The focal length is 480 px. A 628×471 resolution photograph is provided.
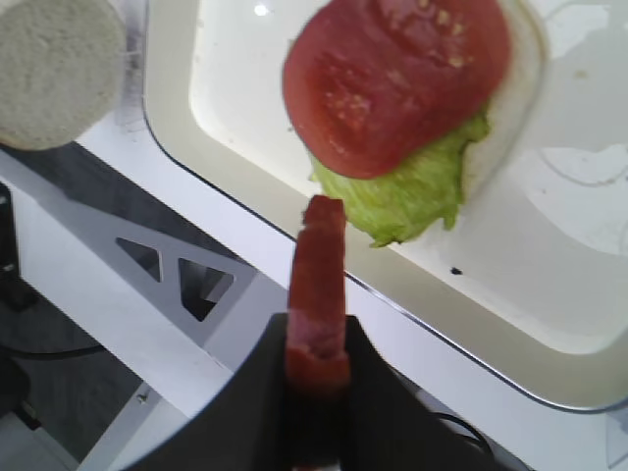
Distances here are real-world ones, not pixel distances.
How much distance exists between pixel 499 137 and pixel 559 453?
16.6 centimetres

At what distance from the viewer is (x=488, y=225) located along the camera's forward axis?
0.678ft

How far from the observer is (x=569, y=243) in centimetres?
19.2

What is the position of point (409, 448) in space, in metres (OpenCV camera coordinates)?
(0.013, 0.031, 0.066)

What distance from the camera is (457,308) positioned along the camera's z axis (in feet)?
0.730

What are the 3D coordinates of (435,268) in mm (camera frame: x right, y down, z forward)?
(57, 23, 229)

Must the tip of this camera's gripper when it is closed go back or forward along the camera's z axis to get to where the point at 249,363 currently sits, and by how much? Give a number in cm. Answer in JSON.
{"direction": "back", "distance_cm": 2.8}

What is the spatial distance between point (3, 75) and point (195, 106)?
0.089m

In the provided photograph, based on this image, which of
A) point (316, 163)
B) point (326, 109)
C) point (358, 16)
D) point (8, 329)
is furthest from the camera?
point (8, 329)

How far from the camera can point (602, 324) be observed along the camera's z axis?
7.82 inches

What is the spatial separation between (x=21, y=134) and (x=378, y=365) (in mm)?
234

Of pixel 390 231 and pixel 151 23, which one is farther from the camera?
pixel 151 23

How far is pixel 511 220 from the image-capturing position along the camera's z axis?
20.0 centimetres

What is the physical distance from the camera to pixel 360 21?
0.532ft

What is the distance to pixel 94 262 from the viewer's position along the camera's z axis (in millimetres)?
395

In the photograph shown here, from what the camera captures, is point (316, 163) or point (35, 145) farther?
point (35, 145)

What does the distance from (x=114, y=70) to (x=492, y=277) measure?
22.2cm

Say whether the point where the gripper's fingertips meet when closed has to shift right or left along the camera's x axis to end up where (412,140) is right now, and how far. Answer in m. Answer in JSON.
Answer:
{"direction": "right", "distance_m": 0.036}

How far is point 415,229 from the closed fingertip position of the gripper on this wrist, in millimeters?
92

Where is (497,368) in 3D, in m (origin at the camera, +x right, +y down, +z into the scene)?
(0.077, 0.063, 0.206)

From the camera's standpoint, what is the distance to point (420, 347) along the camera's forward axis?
10.11 inches

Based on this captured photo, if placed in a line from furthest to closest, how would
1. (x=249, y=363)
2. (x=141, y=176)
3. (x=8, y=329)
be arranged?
(x=8, y=329)
(x=141, y=176)
(x=249, y=363)

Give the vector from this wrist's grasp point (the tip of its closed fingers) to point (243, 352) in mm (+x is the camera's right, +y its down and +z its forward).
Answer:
(-73, 100, 364)

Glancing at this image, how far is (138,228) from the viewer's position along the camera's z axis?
1.403 feet

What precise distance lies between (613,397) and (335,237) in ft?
0.520

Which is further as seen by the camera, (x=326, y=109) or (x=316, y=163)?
(x=316, y=163)

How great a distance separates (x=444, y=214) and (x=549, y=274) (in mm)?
53
